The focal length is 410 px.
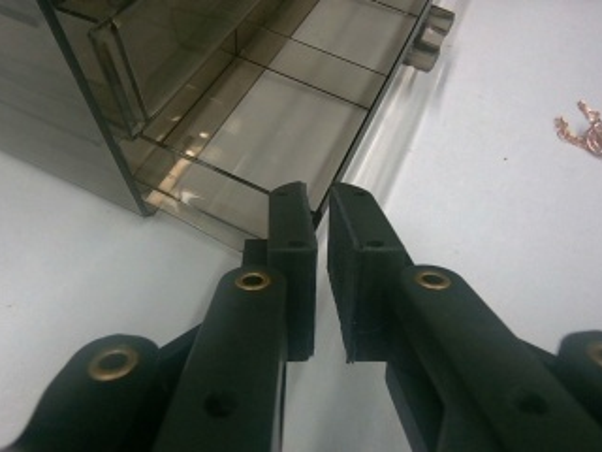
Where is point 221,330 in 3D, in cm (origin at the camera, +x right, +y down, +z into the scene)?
(-1.2, 1.6, 6.3)

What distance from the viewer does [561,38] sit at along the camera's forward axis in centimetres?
20.4

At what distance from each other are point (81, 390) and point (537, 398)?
58 mm

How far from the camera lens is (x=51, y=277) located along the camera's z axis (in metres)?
0.123

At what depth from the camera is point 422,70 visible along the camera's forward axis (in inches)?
7.07

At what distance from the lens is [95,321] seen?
4.61 inches

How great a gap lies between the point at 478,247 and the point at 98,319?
0.122 meters

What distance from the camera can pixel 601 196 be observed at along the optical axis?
6.04 inches

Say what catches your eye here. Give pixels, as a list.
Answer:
- chain (597, 132)

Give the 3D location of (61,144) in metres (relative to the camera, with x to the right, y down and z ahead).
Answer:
(-0.069, -0.024, 0.115)

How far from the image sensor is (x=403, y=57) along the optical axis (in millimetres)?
177

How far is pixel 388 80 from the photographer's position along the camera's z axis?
17.6cm

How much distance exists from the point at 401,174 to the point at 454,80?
0.203 feet

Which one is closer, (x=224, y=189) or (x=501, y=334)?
(x=501, y=334)

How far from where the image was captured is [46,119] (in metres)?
0.107

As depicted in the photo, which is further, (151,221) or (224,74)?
(224,74)

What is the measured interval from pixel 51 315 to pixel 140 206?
0.133 ft

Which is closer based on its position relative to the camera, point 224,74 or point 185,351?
point 185,351
